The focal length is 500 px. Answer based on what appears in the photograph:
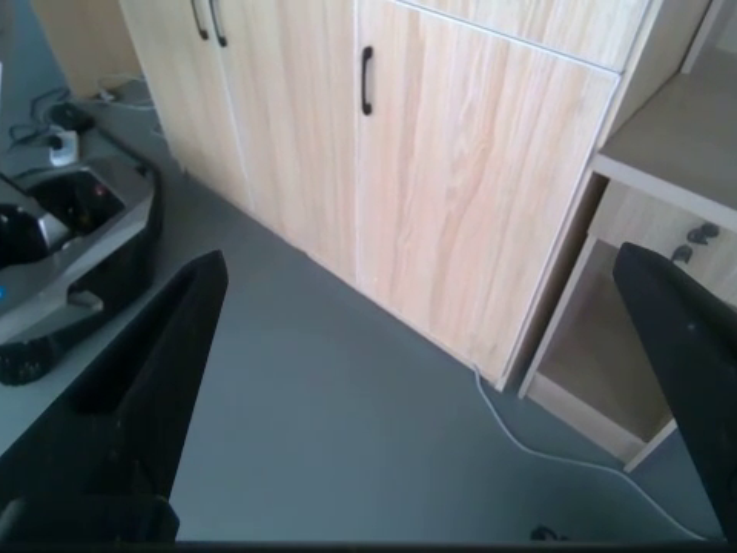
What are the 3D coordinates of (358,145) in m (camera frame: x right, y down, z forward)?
(-0.018, -0.233, 0.903)

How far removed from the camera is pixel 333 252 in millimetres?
1155

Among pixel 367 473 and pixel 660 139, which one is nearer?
pixel 660 139

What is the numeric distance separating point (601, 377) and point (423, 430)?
0.367m

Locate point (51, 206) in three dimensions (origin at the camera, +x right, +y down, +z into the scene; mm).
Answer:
(-724, -160, 1158)

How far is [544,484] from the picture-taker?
95.3 cm

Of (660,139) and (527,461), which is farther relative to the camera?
(527,461)

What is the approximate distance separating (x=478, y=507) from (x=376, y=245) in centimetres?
53.5

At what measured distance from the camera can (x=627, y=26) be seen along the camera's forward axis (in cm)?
54.5

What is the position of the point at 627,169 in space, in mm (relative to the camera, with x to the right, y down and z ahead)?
(321, -133, 628)

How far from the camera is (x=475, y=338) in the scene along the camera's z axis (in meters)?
1.003

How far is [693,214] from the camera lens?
610 mm

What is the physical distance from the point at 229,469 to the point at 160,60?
0.923 meters

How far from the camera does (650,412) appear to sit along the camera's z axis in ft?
3.093

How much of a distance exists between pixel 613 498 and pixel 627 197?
0.604m

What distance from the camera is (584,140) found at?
0.643 meters

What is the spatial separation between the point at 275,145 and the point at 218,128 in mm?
203

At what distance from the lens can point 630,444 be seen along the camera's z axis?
939mm

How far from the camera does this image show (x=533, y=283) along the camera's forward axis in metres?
0.827

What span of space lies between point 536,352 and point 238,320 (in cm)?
65.6
